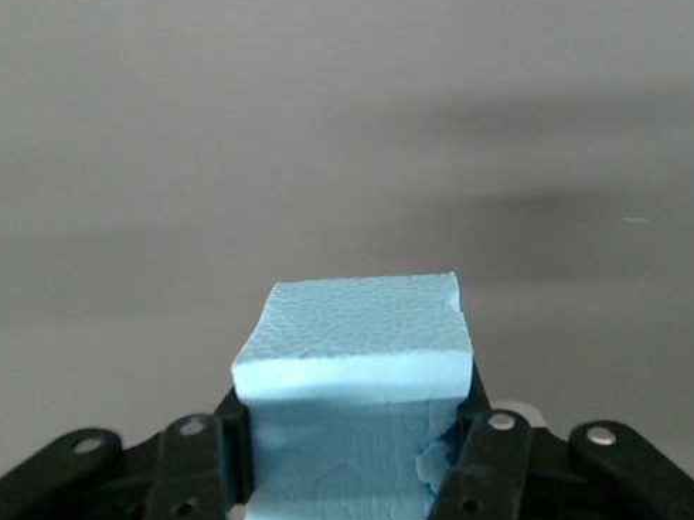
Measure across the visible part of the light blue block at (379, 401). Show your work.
Physical span ≈ 5.1 cm
Opposite edges: (251, 408), (465, 397)
Span in the image = √((465 - 251)² + (408 - 397)²) = 214 px
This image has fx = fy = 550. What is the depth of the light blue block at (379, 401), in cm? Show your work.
Depth = focal length × physical span / span in the image = 550 × 5.1 / 214 = 13.1 cm
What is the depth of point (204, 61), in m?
0.37
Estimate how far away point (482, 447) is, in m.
0.11
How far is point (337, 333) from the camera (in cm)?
14.3
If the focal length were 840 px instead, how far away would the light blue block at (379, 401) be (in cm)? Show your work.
Depth = focal length × physical span / span in the image = 840 × 5.1 / 214 = 20.0 cm
